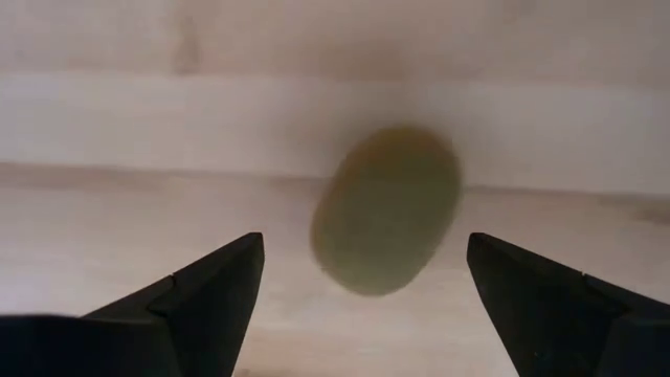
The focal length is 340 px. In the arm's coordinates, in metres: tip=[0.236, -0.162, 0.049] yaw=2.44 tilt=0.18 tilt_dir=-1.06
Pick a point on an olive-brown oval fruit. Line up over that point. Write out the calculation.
Olive-brown oval fruit: at (387, 205)
Spot straight below the gripper: (380, 196)
Gap right in the picture: about 0.003 m
Gap up in the picture: about -0.005 m
Picture right, in the arm's axes = (cos(yaw), sin(yaw)) = (cos(2.44), sin(2.44)) = (-0.764, 0.645)
Picture up, in the arm's axes = (-sin(yaw), cos(yaw)) = (-0.645, -0.764)
Move = gap right * picture right + gap up * picture up = 0.003 * (-0.764, 0.645) + (-0.005) * (-0.645, -0.764) = (0.001, 0.006) m
Goal = tip + move = (0.236, -0.162) + (0.001, 0.006) = (0.237, -0.156) m
Distance to move = sqrt(0.001^2 + 0.006^2) = 0.006 m
Lined up to begin with (within 0.02 m)? 0.006 < 0.02, so yes
